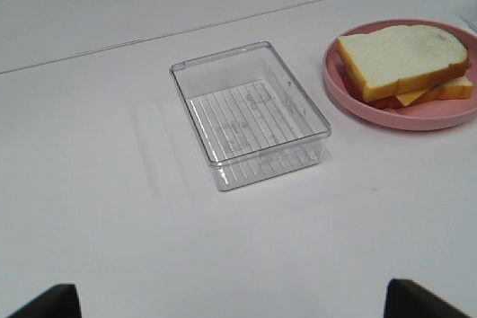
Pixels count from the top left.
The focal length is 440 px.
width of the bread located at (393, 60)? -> 13.8 cm.
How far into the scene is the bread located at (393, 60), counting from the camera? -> 52.8 cm.
